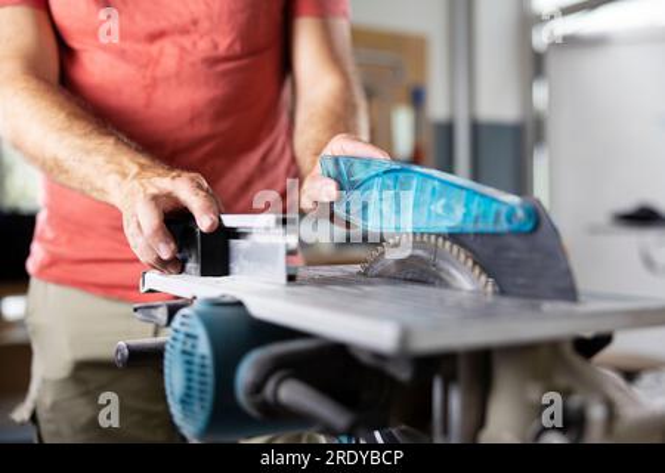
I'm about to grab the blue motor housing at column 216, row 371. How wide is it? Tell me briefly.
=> Looks like 0.14 m.
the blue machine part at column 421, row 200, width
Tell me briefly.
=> Around 0.07 m, I'd say.
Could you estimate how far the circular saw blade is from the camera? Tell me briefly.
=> The camera is 1.33 m from the circular saw blade.
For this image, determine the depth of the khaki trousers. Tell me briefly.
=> 1.85 m, roughly.
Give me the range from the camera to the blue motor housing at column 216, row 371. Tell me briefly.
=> Its depth is about 1.16 m.
